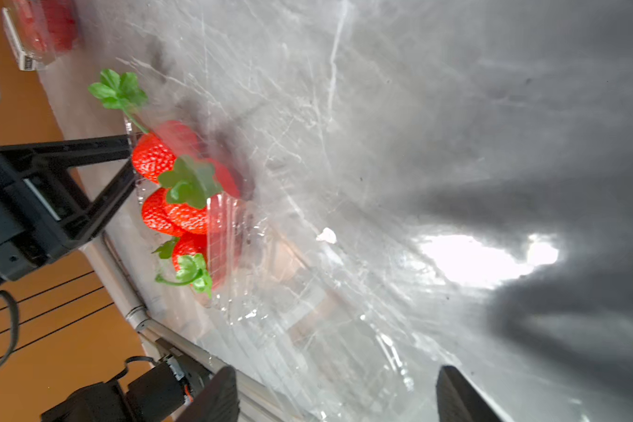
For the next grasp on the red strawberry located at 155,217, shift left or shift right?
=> left
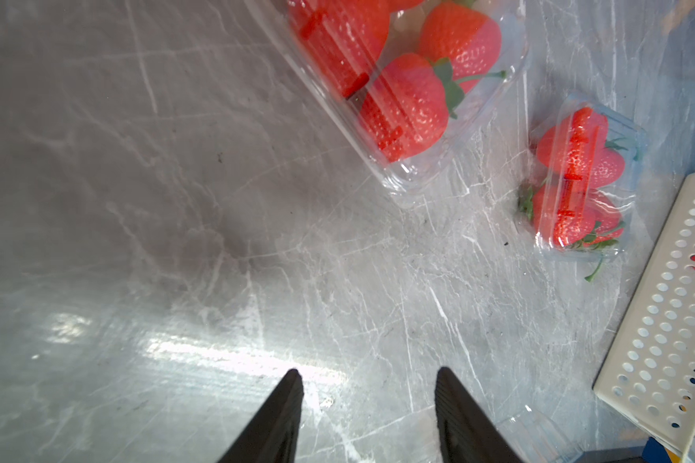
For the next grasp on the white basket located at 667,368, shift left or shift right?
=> right
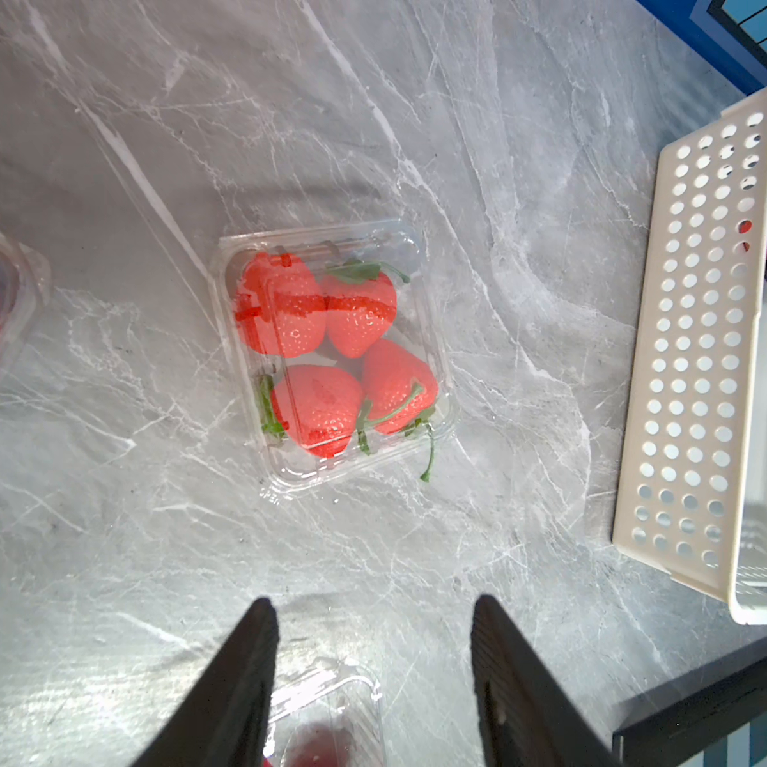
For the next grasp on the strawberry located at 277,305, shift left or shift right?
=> left
